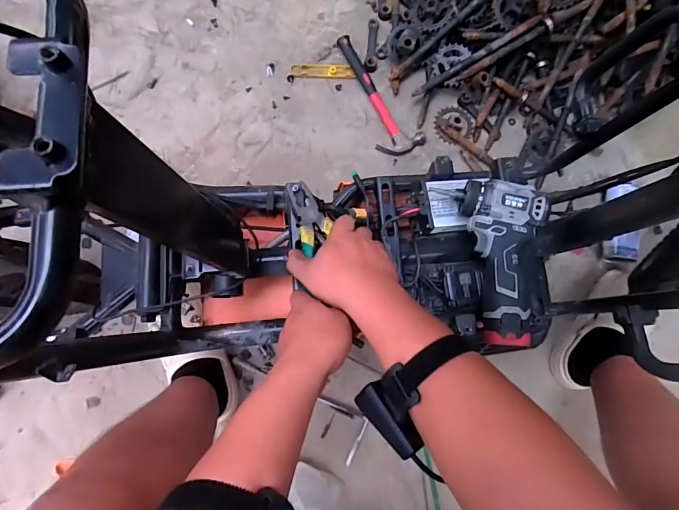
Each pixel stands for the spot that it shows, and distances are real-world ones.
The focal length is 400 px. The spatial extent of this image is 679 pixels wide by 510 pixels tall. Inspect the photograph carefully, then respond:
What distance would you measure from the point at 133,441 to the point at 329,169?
24.29 inches

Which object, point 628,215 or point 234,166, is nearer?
point 628,215

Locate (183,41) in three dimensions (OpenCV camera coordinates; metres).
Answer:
(-0.345, -0.472, 0.882)

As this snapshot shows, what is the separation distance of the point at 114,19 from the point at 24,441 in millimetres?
878

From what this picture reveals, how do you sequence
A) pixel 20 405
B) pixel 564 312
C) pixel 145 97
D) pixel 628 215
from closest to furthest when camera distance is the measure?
pixel 628 215, pixel 564 312, pixel 20 405, pixel 145 97

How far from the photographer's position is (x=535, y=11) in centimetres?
82.3

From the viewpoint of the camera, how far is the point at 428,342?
32.0 centimetres

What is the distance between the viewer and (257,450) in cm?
27.7

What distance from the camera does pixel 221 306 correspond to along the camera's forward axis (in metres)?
0.589

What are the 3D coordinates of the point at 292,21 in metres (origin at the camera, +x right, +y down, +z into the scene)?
(-0.106, -0.531, 0.904)

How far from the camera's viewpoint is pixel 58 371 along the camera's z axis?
358mm

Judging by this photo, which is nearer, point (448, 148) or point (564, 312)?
point (564, 312)

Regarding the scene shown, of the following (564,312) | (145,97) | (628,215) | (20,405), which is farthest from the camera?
(145,97)

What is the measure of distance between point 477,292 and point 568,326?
0.447 metres

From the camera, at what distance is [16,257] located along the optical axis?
48.4cm

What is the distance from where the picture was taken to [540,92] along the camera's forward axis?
87.9 cm

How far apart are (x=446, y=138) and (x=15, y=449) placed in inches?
41.30

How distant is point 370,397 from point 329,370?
0.165 ft

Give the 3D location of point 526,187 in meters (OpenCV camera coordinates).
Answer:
(0.234, -0.084, 0.497)

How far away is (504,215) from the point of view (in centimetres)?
49.0

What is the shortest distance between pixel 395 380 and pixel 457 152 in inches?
26.50

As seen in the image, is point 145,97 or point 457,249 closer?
point 457,249

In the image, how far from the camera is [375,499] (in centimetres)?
78.1
